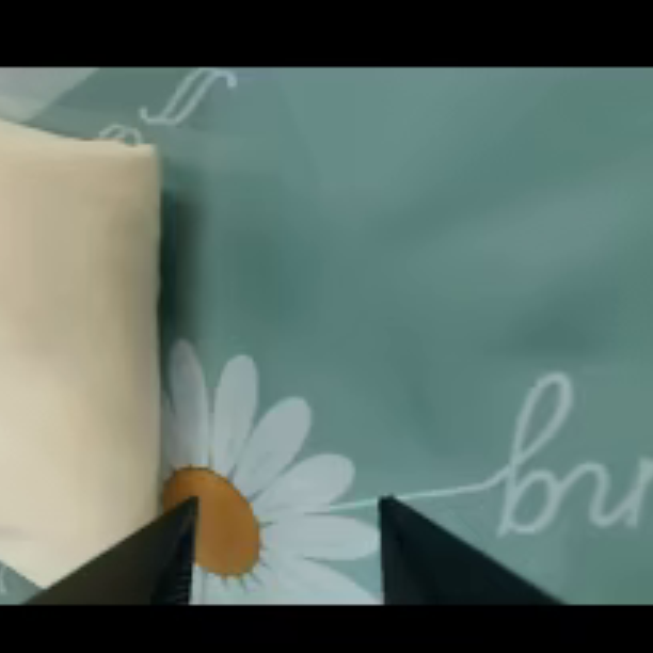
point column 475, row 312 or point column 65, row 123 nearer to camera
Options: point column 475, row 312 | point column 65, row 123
point column 475, row 312
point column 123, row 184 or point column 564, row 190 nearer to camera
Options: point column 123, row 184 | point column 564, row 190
point column 564, row 190
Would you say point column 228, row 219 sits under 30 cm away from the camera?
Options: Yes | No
Yes
